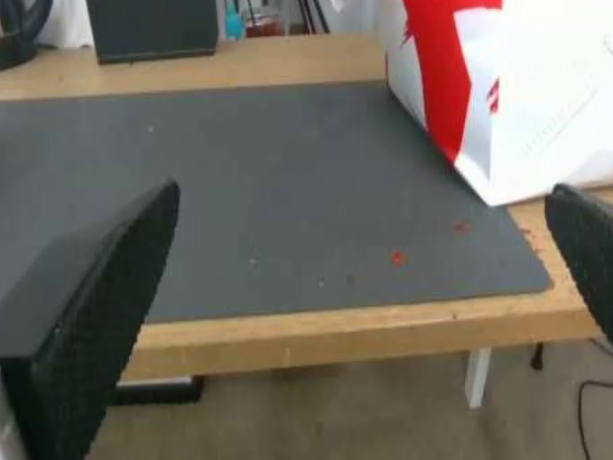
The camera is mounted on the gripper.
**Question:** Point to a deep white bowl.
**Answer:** I can't see the deep white bowl here.

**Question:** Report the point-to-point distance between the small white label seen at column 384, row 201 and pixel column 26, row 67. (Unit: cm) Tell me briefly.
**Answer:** This photo doesn't show any small white label.

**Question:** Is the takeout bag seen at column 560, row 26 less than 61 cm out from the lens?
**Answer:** yes

